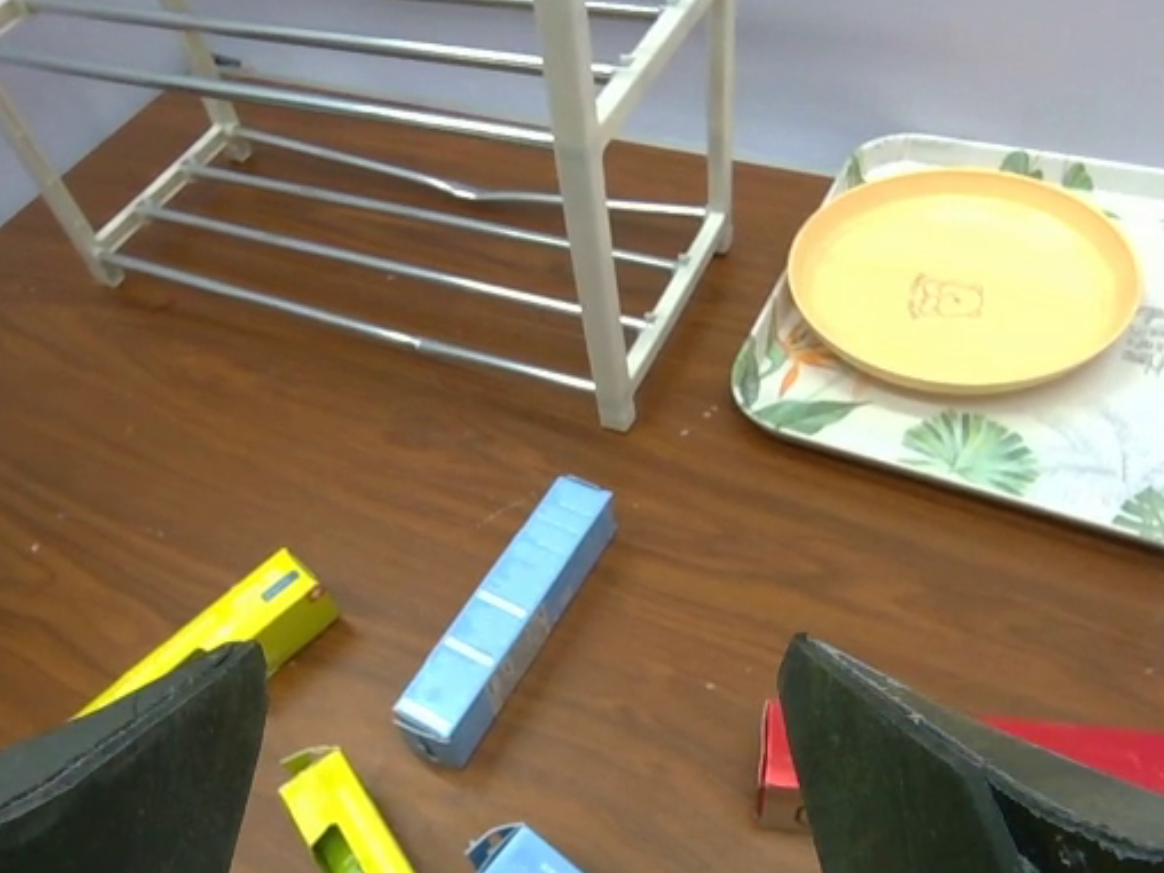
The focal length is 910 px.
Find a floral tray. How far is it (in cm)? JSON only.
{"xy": [1123, 447], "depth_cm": 48.6}
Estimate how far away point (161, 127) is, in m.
0.85
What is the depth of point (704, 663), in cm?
45.9
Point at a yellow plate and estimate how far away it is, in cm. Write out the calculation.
Pixel: (952, 280)
Endpoints: (789, 281), (1139, 281)
Size in pixels = 1139 - 789 = 350 px
Actual size ≈ 19.8 cm
Depth = focal length * actual size / size in pixels = 910 * 19.8 / 350 = 51.5 cm
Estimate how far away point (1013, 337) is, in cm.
53.2
